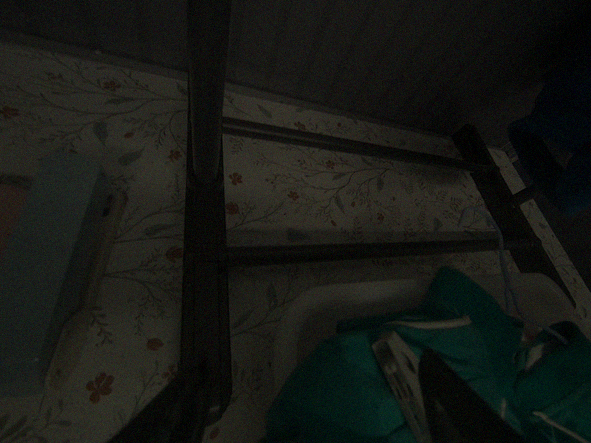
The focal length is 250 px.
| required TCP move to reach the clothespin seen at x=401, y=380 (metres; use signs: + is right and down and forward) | (0.04, 0.03, 0.01) |
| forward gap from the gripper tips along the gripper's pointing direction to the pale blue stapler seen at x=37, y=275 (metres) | 0.06 |
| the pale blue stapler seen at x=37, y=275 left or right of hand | left |
